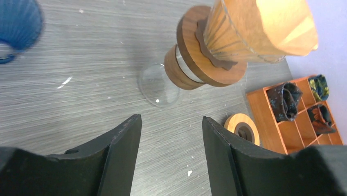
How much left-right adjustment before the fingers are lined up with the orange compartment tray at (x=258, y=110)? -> right 0.205 m
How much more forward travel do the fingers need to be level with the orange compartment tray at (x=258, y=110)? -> ~0.166 m
